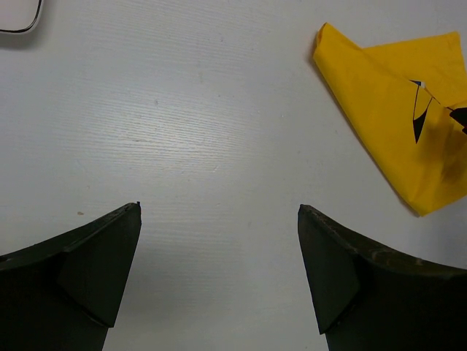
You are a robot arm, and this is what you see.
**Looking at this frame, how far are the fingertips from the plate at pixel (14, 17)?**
approx 32.4 centimeters

